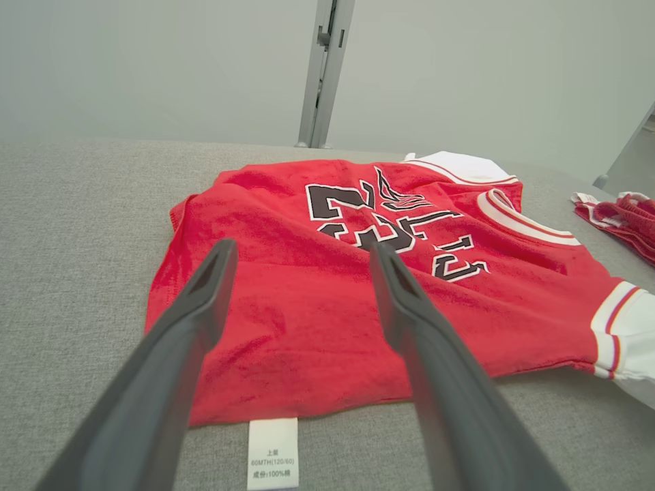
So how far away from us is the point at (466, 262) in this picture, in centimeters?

Close to 28.6 cm.

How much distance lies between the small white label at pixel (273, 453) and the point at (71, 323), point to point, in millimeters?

About 143 mm.

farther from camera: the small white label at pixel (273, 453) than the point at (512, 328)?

No

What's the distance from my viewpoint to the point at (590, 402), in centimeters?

24.2 cm from the camera.

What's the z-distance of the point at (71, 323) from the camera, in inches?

It's 7.4 in away.

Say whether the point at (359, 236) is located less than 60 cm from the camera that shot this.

Yes

